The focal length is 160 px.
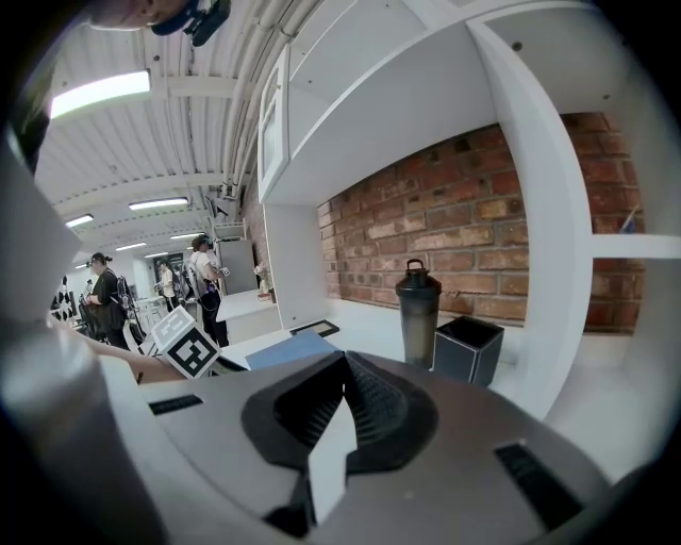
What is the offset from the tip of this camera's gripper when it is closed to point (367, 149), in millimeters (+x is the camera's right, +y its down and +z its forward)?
(63, -342, 211)

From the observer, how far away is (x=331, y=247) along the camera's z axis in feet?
2.575

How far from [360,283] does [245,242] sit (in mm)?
2271

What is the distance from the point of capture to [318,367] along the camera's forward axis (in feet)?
0.267

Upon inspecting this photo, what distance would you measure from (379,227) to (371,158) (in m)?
0.233

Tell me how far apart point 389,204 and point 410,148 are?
192 millimetres

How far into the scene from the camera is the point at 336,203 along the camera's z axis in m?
0.694

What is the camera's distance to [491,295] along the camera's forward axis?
306 millimetres

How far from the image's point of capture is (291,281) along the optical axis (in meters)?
0.626

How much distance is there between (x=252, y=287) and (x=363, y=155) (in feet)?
8.032

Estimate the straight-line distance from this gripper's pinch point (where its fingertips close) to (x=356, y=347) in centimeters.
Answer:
36.4

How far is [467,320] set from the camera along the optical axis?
243mm

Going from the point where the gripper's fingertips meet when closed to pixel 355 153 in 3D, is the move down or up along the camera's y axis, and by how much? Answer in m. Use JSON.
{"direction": "up", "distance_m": 0.340}

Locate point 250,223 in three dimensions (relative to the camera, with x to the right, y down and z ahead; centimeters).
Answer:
(-159.4, -86.4, 246.2)

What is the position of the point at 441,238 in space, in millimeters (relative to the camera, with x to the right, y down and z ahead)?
(261, -92, 387)

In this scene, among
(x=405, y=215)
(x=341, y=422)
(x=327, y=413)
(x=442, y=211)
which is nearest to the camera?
(x=327, y=413)

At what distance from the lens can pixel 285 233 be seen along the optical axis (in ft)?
1.991

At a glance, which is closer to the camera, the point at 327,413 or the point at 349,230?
the point at 327,413

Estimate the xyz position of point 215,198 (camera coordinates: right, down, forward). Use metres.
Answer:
(-2.667, -1.560, 2.643)

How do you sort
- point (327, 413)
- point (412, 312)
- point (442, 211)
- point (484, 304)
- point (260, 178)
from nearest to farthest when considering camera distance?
point (327, 413) → point (412, 312) → point (484, 304) → point (442, 211) → point (260, 178)

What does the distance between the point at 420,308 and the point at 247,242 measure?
2.600 metres

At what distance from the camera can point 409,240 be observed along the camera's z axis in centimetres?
46.2

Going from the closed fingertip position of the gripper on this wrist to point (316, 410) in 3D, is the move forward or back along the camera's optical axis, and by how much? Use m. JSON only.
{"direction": "back", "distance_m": 0.034}

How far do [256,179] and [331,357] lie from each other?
2.518 m

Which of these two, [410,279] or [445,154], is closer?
[410,279]

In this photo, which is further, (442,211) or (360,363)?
(442,211)

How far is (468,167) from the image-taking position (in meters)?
0.289
